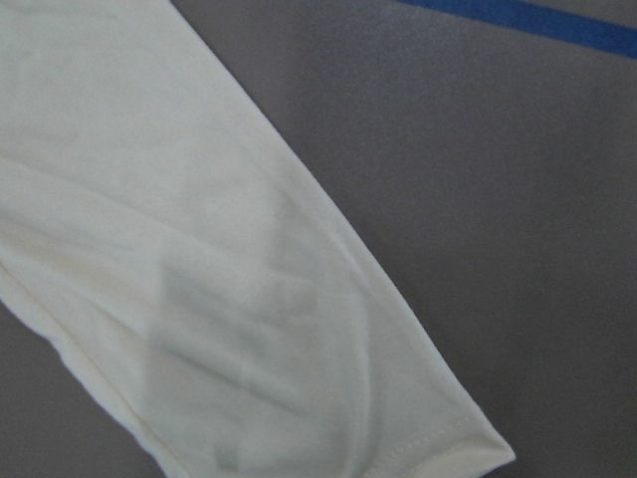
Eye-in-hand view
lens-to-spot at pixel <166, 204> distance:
166 mm
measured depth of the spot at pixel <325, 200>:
163 mm
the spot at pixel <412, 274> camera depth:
163 mm
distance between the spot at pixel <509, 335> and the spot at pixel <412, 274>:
40 mm
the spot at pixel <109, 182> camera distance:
167 mm
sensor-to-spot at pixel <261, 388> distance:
165 mm
